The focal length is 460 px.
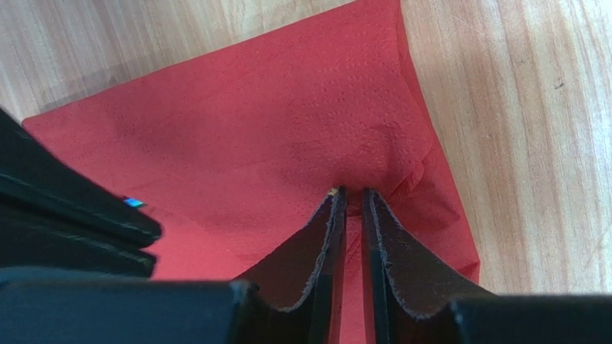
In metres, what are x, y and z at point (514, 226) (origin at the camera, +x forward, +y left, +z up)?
(0.133, -0.063, -0.016)

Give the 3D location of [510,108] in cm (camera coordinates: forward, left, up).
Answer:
(12.4, -5.7, 1.8)

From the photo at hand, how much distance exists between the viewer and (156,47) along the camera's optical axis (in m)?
0.172

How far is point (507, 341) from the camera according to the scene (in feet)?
0.100

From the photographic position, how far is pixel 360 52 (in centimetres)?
13.2

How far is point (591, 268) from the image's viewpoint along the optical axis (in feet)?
0.417

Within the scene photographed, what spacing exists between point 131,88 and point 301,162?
0.073 metres

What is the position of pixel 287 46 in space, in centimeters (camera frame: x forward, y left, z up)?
(14.5, 0.6, 4.0)

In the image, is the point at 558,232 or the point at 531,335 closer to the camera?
the point at 531,335

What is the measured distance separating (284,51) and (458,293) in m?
0.098

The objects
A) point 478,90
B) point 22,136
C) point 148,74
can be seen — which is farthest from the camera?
point 148,74

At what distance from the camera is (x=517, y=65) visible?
11.9 cm

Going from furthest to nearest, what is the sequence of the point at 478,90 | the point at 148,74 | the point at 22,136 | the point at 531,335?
the point at 148,74, the point at 478,90, the point at 22,136, the point at 531,335

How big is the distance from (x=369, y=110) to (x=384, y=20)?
1.03 inches

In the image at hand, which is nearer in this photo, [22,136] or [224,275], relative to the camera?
[22,136]

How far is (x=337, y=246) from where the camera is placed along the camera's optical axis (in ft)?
0.336

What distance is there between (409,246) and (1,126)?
0.275ft

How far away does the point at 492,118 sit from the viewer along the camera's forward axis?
0.414ft

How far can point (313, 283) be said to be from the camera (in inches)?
3.06

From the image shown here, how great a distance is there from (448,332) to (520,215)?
0.111 metres

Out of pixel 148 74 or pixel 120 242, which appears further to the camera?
pixel 148 74

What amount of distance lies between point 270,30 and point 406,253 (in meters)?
0.091

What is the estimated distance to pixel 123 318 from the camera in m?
0.034
